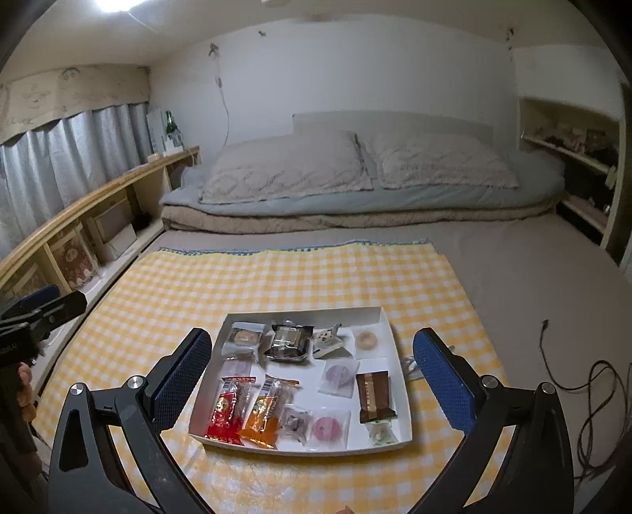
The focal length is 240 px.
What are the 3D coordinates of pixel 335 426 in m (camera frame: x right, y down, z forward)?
(0.037, 0.249, 0.302)

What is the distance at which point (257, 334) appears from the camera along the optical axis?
44.7 centimetres

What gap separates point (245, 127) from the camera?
1.145m

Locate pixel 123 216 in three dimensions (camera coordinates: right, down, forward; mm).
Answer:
(-795, -183, 801)

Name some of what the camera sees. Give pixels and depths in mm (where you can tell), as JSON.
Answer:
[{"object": "white tray", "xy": [342, 410], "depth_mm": 329}, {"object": "pink round sweet", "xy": [327, 428], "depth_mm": 299}, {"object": "orange packet", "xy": [266, 414], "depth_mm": 305}, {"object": "red packet", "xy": [226, 411], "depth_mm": 310}, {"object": "small clear wrapped sweet", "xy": [293, 424]}, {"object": "brown bar", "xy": [373, 397], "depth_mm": 330}]

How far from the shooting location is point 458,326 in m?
0.428

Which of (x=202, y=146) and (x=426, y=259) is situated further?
(x=202, y=146)

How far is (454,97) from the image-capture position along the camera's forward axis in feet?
3.115

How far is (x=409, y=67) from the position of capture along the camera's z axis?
2.943 ft

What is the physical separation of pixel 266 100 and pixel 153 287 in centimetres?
104.1

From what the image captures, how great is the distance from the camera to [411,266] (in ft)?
2.000

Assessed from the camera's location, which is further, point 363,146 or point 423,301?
point 363,146

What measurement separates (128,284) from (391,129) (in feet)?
4.442

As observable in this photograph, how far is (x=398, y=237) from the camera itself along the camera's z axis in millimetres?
788

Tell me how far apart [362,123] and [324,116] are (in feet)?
0.652

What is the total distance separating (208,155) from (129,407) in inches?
57.00

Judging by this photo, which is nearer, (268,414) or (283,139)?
(268,414)

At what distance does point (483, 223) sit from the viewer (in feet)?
2.615
